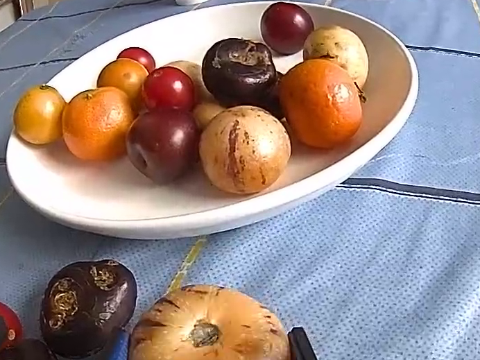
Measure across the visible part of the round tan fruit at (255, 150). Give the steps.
True size ≈ 4.2 cm
Edges: (200, 150), (290, 150)
Apparent size = 290 - 200 = 90 px
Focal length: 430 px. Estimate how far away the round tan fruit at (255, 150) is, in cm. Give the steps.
Distance from the camera = focal length × true size / apparent size = 430 × 4.2 / 90 = 20.1 cm
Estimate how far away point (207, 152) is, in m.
0.196
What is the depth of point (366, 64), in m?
0.223
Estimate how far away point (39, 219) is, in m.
0.246
